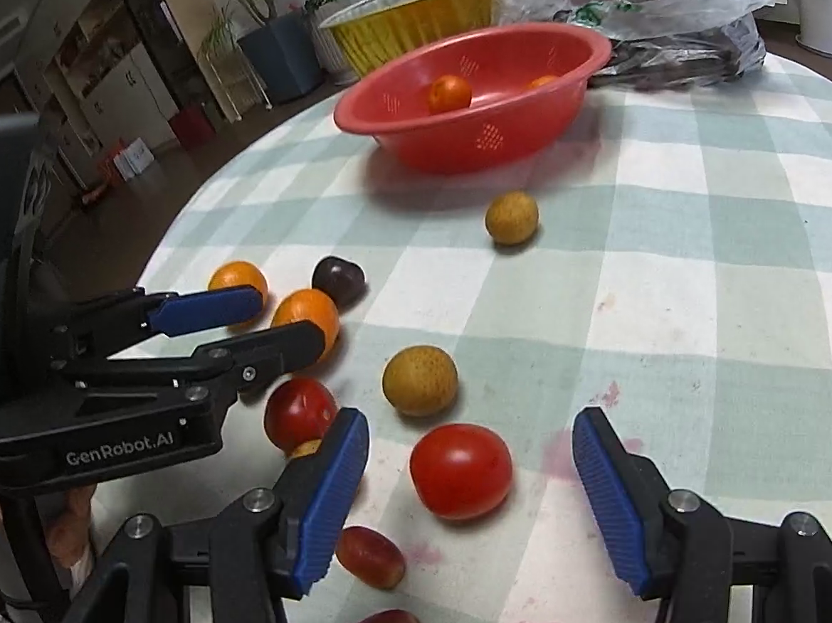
When the red tomato at column 460, row 471 is moved to the bowl at column 467, row 145, is the motion up or down in the image?
Up
Does the yellow-brown fruit at column 419, row 380 span less than 3 inches in width? (yes/no)
Yes
The yellow-brown fruit at column 419, row 380 doesn't move. Which direction in the frame, up or down, does the bowl at column 467, row 145 have to travel to reach it?
Down
Is the bowl at column 467, row 145 farther from the camera than the yellow-brown fruit at column 419, row 380? Answer farther if so, closer if not.
Farther
So to get the red tomato at column 460, row 471 to the bowl at column 467, row 145, are we moving it closer to the camera or farther from the camera?
Farther
